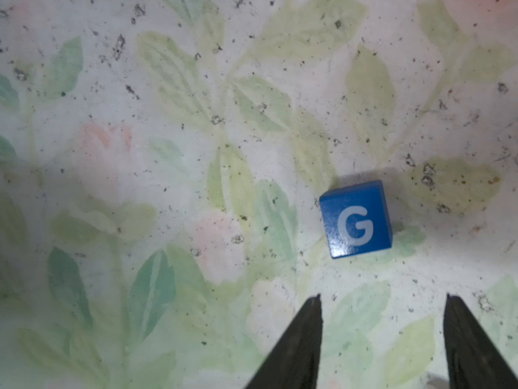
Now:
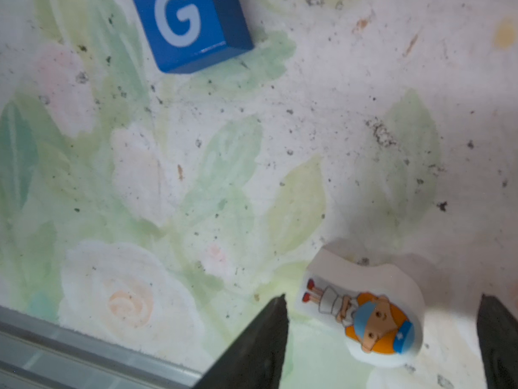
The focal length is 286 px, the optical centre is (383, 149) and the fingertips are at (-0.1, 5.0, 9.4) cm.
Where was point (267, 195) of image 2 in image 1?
[387, 341]
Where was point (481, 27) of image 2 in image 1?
out of view
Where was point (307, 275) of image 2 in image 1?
out of view
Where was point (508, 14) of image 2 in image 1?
out of view
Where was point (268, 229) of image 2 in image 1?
[384, 367]
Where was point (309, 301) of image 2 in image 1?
out of view
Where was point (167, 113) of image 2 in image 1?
[310, 273]
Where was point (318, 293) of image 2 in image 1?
out of view
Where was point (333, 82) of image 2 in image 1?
[451, 264]
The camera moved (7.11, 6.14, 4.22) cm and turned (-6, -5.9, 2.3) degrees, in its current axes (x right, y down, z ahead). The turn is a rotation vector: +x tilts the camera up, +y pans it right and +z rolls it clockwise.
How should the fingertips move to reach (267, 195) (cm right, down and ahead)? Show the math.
In image 1: (387, 341)
Lens distortion: small
Corrected for the turn = (387, 341) rotated by (6, 5.9, -2.3) degrees = (422, 301)
Parallax in x = 422 - 267 = 155 px
Pixels from centre = 422 - 383 = 39 px
Depth = (focal length × move right - pixels from centre × move ahead) / parallax = (286 × 7.11 - 39 × 4.22) / 155 = (2033.46 - 164.58) / 155 = 1868.88 / 155 = 12.1 cm
Right of the camera = (x - centre x) × depth / focal length = (267 - 383) × 12.1 / 286 = -4.9 cm
Down from the camera = (y - centre y) × depth / focal length = (195 - 149) × 12.1 / 286 = 1.9 cm
From the fingertips = (right, down, depth) - fingertips = (-4.9, 1.9, 12.1) - (-0.1, 5.0, 9.4) = (-4.8, -3.1, 2.7) cm
If I closed now, would that point be between the fingertips? no
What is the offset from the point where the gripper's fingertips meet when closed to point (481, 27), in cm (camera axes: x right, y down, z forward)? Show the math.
In image 1: out of view, so can't triangulate
Depth by eye ≈ 9.4 cm
Right of the camera ≈ 3.2 cm
Down from the camera ≈ -3.8 cm
From the fingertips = (right, down, depth) - fingertips = (3.2, -3.8, 9.4) - (-0.1, 5.0, 9.4) = (3.3, -8.8, 0.0) cm
If I closed now, would that point be between the fingertips? no
